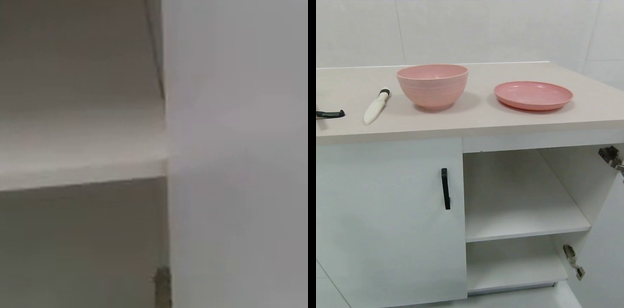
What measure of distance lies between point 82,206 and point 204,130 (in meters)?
0.440

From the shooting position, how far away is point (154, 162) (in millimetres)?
501

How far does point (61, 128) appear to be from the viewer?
53.1 cm

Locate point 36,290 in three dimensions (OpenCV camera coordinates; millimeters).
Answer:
(-126, 148, 737)

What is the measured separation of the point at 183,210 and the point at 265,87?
20.7 centimetres

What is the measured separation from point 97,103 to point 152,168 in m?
0.084

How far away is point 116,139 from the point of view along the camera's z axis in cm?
51.8

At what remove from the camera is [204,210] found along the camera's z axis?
42.5cm

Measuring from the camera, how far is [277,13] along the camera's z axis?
0.257m

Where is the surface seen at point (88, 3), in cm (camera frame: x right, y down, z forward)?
(-6.3, -14.6, 67.8)

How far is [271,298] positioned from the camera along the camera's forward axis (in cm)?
33.0

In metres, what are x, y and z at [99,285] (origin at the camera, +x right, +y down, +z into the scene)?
(-0.059, 0.143, 0.735)

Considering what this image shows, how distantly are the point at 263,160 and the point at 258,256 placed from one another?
5.9 centimetres

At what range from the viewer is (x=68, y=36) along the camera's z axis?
633mm

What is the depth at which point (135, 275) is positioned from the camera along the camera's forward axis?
741 millimetres

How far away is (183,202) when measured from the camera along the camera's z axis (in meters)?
0.471

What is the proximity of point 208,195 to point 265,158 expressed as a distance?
11.3cm
